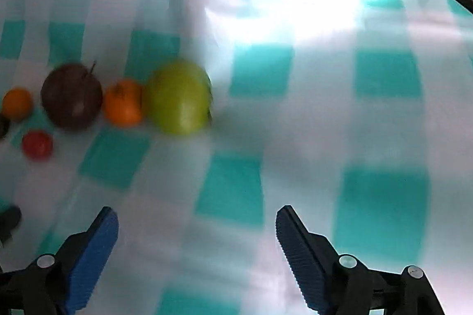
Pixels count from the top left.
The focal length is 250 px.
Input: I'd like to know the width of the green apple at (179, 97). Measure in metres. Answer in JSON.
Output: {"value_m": 0.07}
